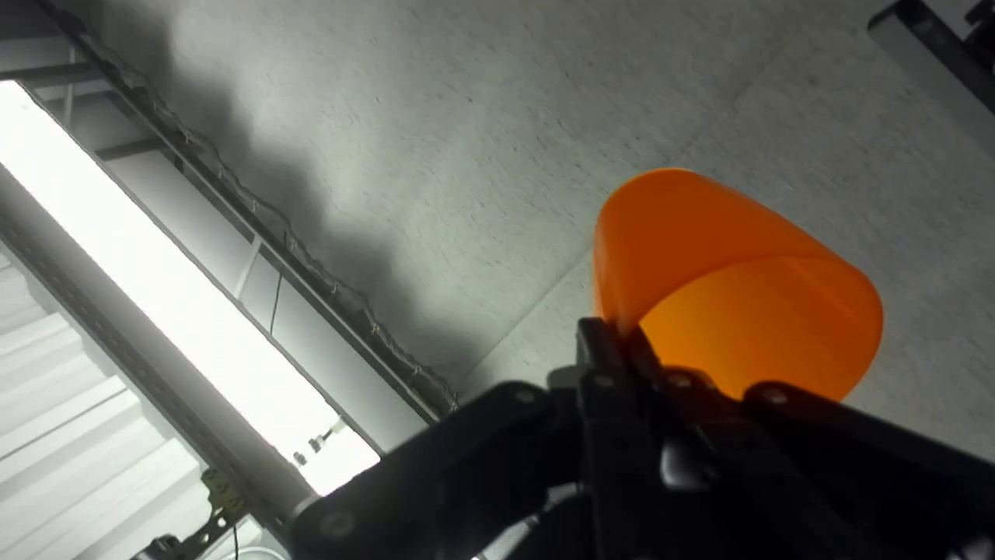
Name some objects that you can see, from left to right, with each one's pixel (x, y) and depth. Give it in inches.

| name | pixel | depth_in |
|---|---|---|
| white light panel | [188, 308] | 63.7 |
| black metal frame | [418, 393] | 67.4 |

